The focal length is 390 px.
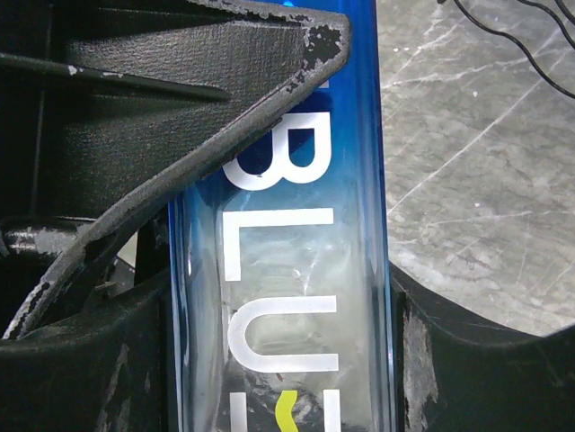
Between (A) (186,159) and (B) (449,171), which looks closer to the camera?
(A) (186,159)

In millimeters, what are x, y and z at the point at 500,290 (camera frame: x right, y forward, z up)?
(199, 352, -69)

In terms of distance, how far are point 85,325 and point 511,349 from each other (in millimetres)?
79

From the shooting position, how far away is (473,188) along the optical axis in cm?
36.6

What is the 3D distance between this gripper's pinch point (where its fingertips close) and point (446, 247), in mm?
270

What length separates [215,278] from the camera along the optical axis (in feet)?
0.351

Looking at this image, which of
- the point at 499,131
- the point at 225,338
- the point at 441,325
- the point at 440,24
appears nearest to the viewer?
the point at 441,325

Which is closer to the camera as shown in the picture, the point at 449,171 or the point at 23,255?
the point at 23,255

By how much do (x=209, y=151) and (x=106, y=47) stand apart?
0.118 ft

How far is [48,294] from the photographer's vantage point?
8.4cm

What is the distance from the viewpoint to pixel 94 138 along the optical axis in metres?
0.095

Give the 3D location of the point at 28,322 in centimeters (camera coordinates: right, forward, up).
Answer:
(-5.4, 8.3, -2.2)

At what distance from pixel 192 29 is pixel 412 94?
342mm

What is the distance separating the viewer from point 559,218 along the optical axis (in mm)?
338

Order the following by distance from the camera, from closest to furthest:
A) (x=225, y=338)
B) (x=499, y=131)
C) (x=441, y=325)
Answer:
(x=441, y=325)
(x=225, y=338)
(x=499, y=131)

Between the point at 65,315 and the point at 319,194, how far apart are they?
0.069m

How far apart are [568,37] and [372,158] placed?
1.157 ft

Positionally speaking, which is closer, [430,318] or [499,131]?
[430,318]

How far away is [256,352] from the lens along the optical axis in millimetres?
104

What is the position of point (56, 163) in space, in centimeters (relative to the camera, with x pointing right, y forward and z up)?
(-5.5, 9.5, 1.3)

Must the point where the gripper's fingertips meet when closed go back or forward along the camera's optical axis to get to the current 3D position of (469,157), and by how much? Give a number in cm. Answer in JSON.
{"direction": "forward", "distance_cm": 21.9}

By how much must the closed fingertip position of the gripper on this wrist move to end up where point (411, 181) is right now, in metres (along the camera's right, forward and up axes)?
(0.124, 0.238, 0.053)

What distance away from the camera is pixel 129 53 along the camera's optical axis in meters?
0.095

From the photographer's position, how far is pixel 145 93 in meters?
0.094

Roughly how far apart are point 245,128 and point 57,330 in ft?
0.192

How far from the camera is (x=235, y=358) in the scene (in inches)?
4.11

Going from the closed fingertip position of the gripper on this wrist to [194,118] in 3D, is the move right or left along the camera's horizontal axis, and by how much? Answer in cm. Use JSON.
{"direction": "left", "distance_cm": 2.4}
